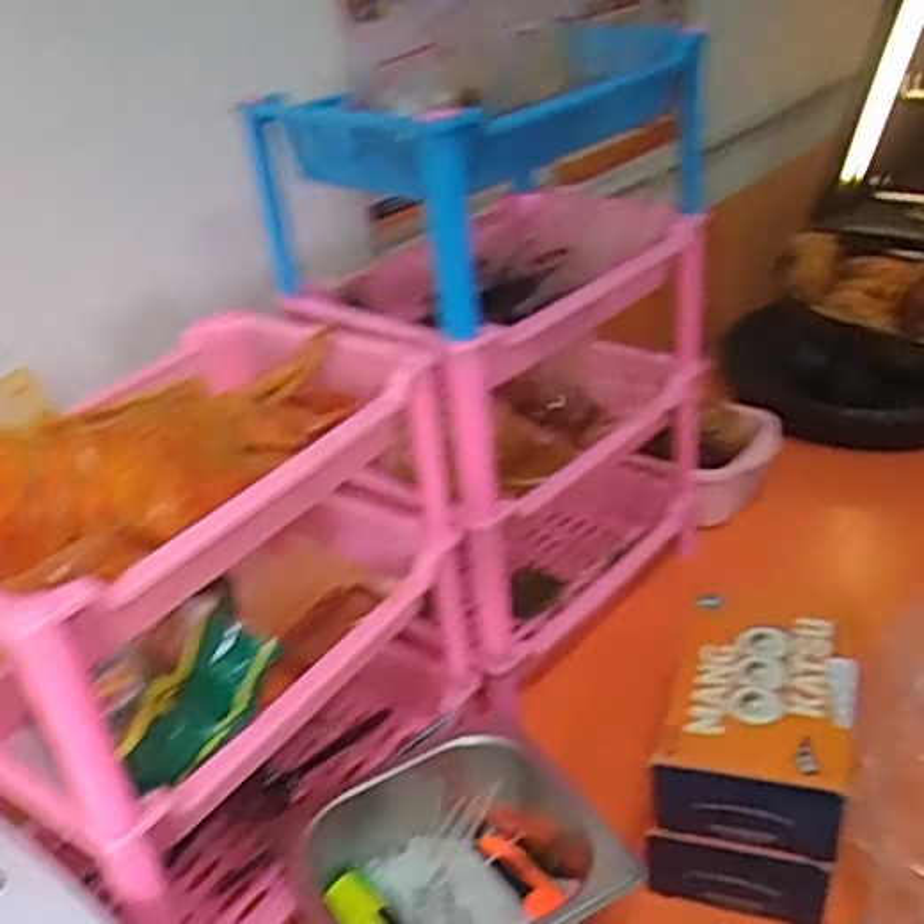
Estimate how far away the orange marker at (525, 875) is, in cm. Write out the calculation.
Opposite edges: (486, 829), (549, 914)
Physical size across the view ~ 6.8 cm
Size in the image = sqrt((549 - 486)**2 + (914 - 829)**2) = 106 px
Focal length ~ 990 px
Distance = focal length * physical size / size in the image = 990 * 6.8 / 106 = 63.5 cm
